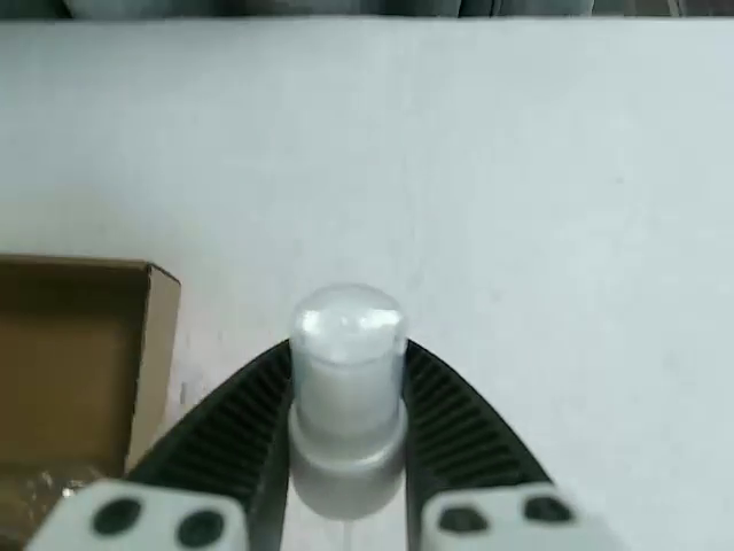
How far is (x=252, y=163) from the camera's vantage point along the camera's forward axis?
0.32 m

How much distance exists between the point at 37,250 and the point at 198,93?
0.14 meters

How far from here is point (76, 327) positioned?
0.964 ft

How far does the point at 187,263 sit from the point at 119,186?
65mm

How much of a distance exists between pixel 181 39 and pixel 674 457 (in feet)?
1.28

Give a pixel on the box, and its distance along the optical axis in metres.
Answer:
(69, 346), 0.292 metres

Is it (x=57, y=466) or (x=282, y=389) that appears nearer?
(x=282, y=389)

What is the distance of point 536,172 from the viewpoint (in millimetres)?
323

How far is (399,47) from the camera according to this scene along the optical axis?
342mm

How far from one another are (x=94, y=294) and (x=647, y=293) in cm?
32.1

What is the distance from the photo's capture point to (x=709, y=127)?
13.06 inches

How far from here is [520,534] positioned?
7.1 centimetres

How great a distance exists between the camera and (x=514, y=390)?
292 mm

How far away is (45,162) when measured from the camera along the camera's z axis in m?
0.32

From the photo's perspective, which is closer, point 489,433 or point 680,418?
point 489,433

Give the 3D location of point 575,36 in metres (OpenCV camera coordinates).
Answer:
(0.131, -0.159, 0.345)

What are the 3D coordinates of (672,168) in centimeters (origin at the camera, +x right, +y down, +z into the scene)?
(18.4, -6.7, 32.5)

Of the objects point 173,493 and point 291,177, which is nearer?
point 173,493
